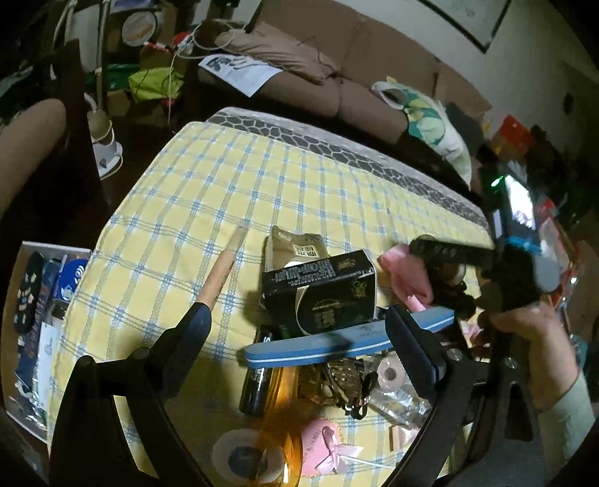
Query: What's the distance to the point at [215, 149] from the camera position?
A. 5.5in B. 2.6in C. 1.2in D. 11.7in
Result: D
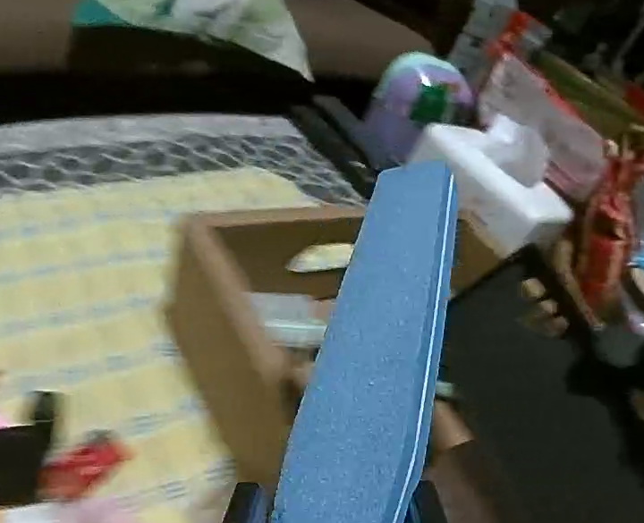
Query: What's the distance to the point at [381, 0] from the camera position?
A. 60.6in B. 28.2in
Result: A
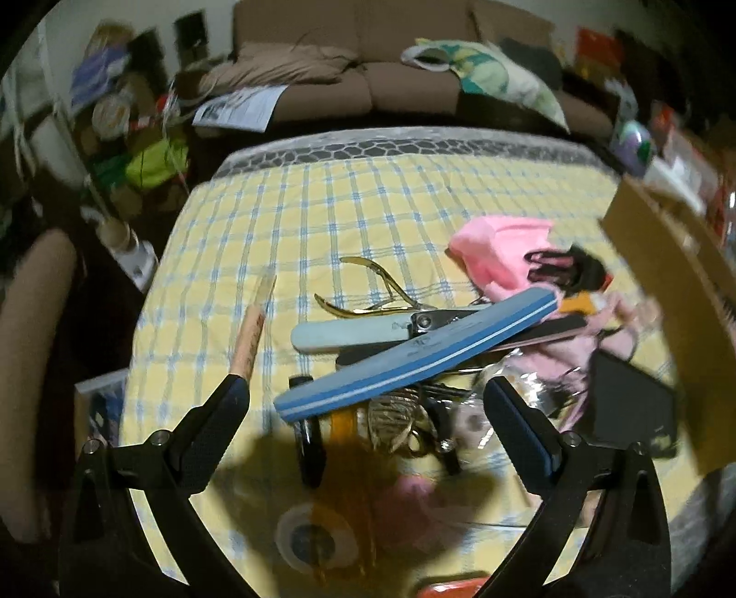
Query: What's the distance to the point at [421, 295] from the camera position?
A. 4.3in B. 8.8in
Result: B
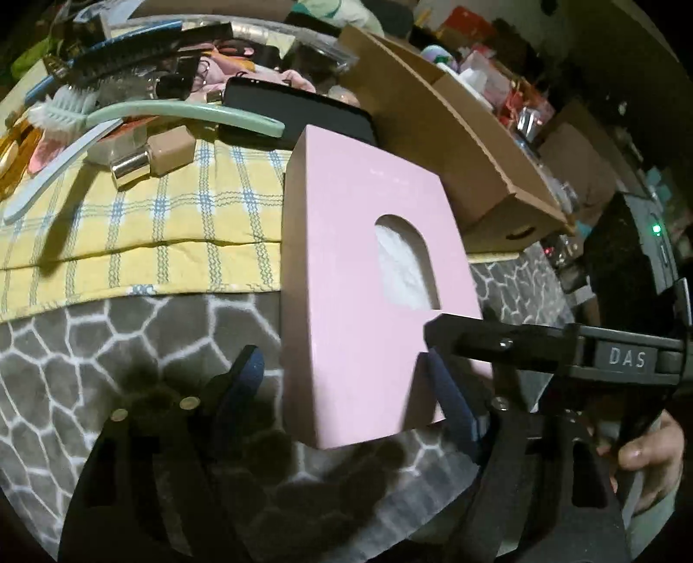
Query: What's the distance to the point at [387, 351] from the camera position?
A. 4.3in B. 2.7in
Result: A
